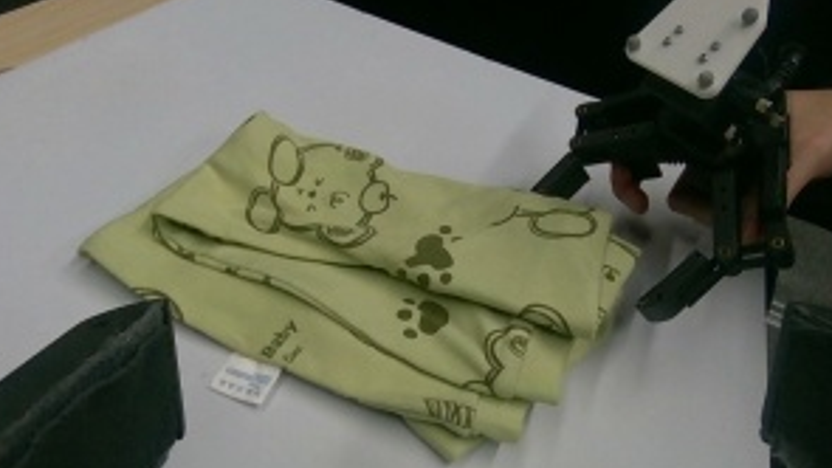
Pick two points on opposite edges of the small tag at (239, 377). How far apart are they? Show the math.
Physical span ≈ 2.4 cm
Opposite edges: (221, 371), (272, 388)
Apparent span = sqrt((272 - 221)^2 + (388 - 371)^2) = 54 px
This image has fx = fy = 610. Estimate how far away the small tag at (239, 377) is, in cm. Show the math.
Distance from the camera = focal length * physical span / apparent span = 610 * 2.4 / 54 = 27.1 cm
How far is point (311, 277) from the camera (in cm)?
30.0
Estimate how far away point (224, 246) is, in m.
0.309
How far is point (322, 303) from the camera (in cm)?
28.6
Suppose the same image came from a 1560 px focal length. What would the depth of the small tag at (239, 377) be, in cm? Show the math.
Distance from the camera = focal length * physical span / apparent span = 1560 * 2.4 / 54 = 69.3 cm
